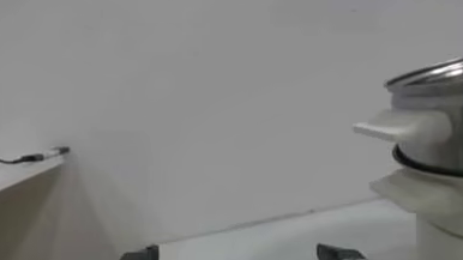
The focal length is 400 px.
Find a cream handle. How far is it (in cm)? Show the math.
Pixel: (397, 126)
Edges: (354, 126), (451, 126)
Size in pixels = 451 - 354 = 97 px
Actual size ≈ 7.9 cm
Distance = focal length * actual size / size in pixels = 400 * 7.9 / 97 = 32.6 cm
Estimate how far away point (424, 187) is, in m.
0.322
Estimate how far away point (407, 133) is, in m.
0.298
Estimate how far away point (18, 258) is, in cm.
77.4
